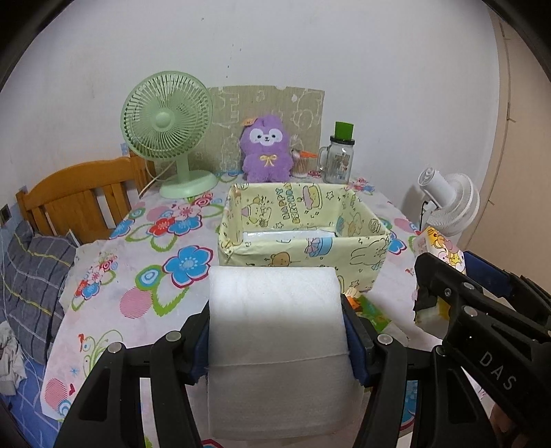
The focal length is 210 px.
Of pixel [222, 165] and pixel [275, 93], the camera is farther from pixel [222, 165].
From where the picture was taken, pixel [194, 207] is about 462 mm away.
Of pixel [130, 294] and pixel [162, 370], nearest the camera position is pixel [162, 370].
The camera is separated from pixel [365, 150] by 673 mm.
